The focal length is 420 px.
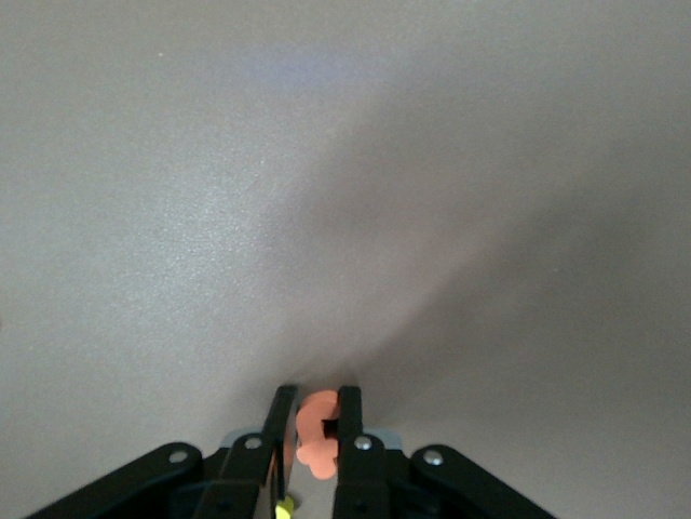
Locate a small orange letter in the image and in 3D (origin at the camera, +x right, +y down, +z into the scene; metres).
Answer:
[315,431], at (-0.012, 0.061, 0.150)

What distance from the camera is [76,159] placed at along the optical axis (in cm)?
15.1

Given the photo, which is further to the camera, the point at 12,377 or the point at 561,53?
the point at 12,377

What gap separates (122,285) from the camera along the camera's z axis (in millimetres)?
156

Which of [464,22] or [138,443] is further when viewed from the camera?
[138,443]

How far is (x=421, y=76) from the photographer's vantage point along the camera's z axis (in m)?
0.143

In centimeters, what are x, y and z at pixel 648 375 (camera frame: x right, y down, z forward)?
(11.1, 4.3, 15.4)

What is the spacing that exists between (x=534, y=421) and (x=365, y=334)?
7.3 centimetres

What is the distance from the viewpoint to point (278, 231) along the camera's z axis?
15.1cm

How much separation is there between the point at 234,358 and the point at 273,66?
0.106m

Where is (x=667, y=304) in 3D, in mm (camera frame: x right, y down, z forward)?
(116, 16, 150)

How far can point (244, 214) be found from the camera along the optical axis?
15.1cm

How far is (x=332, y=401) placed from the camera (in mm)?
152

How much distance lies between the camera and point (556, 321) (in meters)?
0.152

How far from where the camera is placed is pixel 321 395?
6.16 inches

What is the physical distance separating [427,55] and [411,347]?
0.103 m

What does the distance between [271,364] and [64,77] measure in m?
0.128
